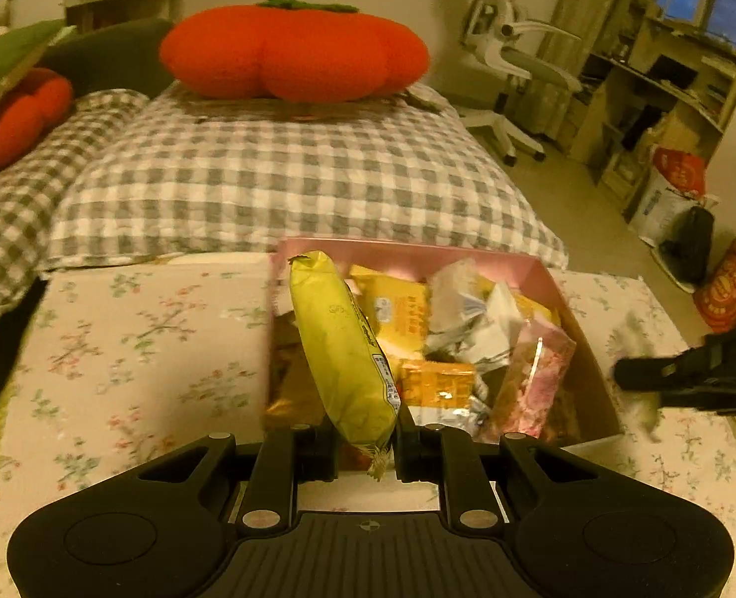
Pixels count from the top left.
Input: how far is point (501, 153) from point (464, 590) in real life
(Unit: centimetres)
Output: 178.7
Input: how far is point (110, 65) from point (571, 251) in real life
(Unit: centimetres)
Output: 136.5
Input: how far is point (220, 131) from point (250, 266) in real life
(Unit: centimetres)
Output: 16.7
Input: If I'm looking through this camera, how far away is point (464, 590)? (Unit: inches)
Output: 1.6
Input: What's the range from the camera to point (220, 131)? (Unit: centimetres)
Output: 35.6
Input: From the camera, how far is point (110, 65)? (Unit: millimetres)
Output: 431
